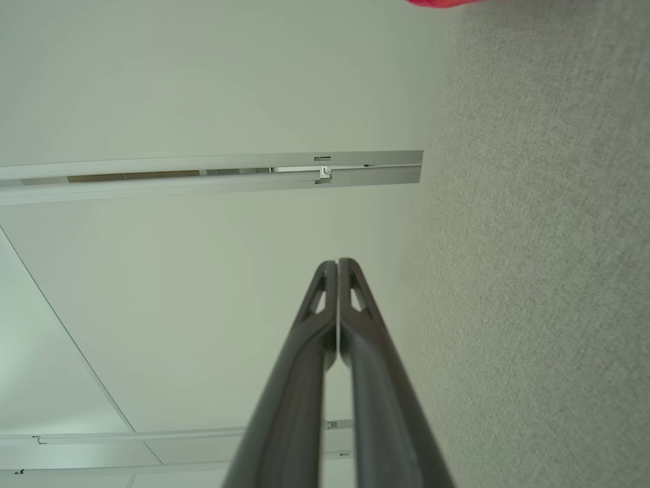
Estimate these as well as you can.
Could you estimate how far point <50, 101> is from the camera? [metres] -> 0.644 m.
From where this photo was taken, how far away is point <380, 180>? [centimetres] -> 75.4 cm.
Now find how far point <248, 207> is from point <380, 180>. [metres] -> 0.309 m.
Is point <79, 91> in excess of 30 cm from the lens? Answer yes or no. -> Yes.
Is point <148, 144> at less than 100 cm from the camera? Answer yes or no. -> Yes.
